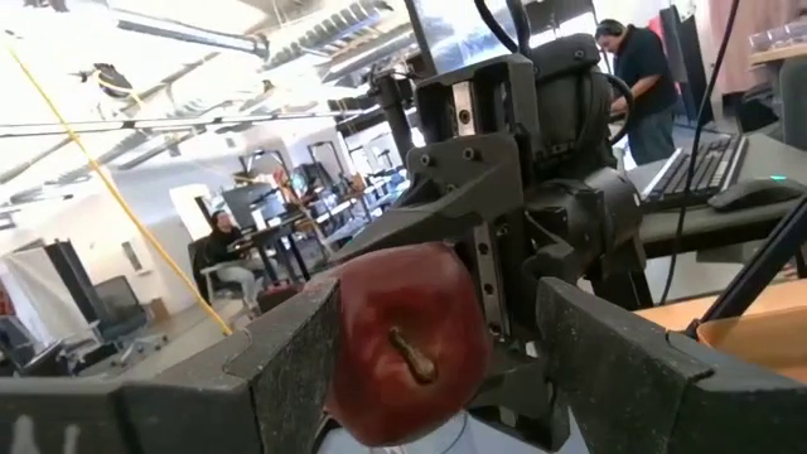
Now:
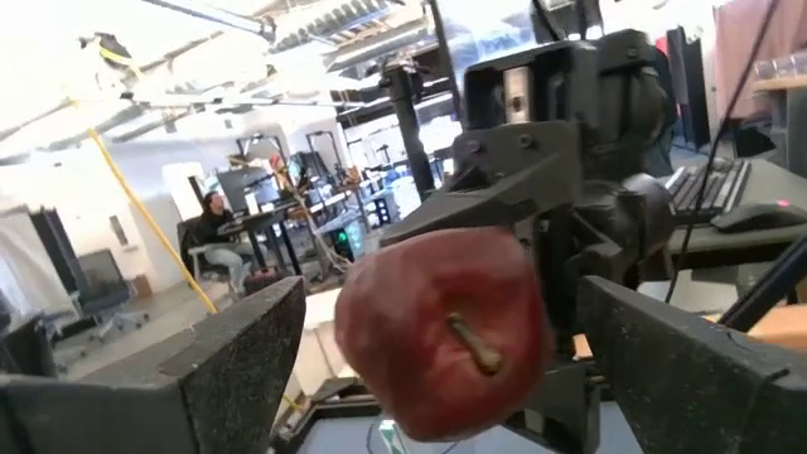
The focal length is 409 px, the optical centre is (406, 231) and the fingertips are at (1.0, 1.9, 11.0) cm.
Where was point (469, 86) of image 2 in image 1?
[420, 102]
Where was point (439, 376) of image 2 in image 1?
[379, 387]
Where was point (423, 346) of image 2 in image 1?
[363, 360]
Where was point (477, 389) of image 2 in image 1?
[413, 397]
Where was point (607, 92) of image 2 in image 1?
[557, 96]
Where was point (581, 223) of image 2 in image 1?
[535, 226]
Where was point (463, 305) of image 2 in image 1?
[402, 319]
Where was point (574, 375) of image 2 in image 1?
[533, 373]
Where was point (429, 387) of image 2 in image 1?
[372, 398]
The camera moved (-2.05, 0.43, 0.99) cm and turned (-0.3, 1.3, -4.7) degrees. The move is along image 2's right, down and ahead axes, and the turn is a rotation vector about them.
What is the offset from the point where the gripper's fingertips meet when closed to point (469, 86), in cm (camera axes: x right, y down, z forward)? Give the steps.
Same point in image 1: (420, 102)
Lens distortion: small
Corrected for the turn = (420, 102) rotated by (0.3, -1.3, 4.7) degrees = (421, 101)
Shift in x = 421 − 469 = -48 px
Pixels from centre = 421 − 406 = 15 px
Depth = (focal length × move right − pixels from centre × move ahead) ÷ shift = (409 × (-2.05) − 15 × 0.99) ÷ (-48) = (-838.45 − 14.85) ÷ (-48) = -853.3 ÷ (-48) = 17.8 cm
Right of the camera = (x − centre x) × depth ÷ focal length = (469 − 406) × 17.8 ÷ 409 = 2.7 cm
Down from the camera = (y − centre y) × depth ÷ focal length = (86 − 231) × 17.8 ÷ 409 = -6.3 cm
From the fingertips = (right, down, depth) − fingertips = (2.7, -6.3, 17.8) − (1.0, 1.9, 11.0) = (1.7, -8.2, 6.8) cm
Would the fingertips close on that exact spot? no
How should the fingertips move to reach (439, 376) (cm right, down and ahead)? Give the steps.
Same point in image 1: (379, 387)
Lens distortion: small
Corrected for the turn = (379, 387) rotated by (0.3, -1.3, 4.7) degrees = (357, 382)
Shift in x = 357 − 439 = -82 px
Pixels from centre = 357 − 406 = -49 px
Depth = (focal length × move right − pixels from centre × move ahead) ÷ shift = (409 × (-2.05) − (-49) × 0.99) ÷ (-82) = (-838.45 − (-48.51)) ÷ (-82) = -789.94 ÷ (-82) = 9.6 cm
Right of the camera = (x − centre x) × depth ÷ focal length = (439 − 406) × 9.6 ÷ 409 = 0.8 cm
Down from the camera = (y − centre y) × depth ÷ focal length = (376 − 231) × 9.6 ÷ 409 = 3.4 cm
From the fingertips = (right, down, depth) − fingertips = (0.8, 3.4, 9.6) − (1.0, 1.9, 11.0) = (-0.2, 1.5, -1.4) cm
Would the fingertips close on that exact spot? yes
